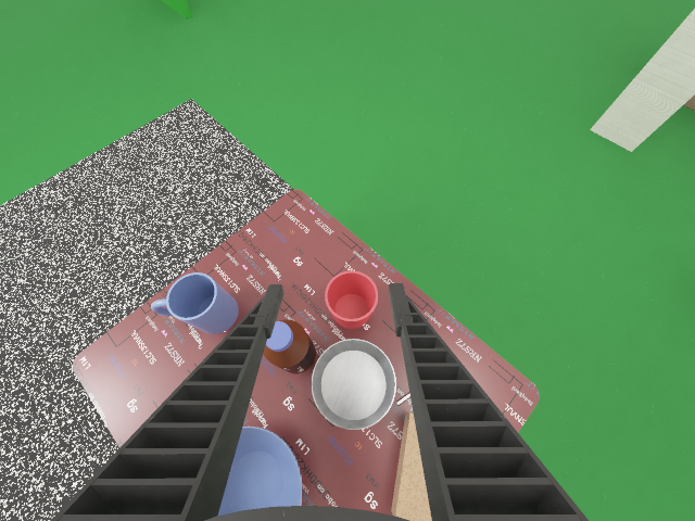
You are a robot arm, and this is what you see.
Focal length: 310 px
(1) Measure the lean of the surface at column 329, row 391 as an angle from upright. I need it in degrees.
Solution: about 90°
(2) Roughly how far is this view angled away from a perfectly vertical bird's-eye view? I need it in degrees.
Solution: about 25°
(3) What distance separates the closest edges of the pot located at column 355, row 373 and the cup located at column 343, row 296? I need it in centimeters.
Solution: about 1.9 cm
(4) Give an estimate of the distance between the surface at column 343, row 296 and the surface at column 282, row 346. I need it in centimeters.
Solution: about 17.4 cm
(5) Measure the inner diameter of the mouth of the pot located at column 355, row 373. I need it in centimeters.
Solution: about 10.5 cm
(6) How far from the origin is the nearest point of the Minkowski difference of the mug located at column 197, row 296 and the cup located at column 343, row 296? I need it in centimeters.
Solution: about 14.1 cm
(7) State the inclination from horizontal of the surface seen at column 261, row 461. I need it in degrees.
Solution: about 0°
